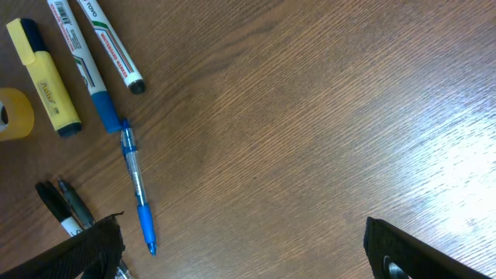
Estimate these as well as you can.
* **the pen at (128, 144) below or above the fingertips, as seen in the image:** above
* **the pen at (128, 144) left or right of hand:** left
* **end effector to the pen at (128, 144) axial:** 14.7 cm
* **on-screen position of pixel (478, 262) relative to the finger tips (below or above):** below
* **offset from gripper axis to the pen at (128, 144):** left by 11.5 cm, then down by 3.5 cm
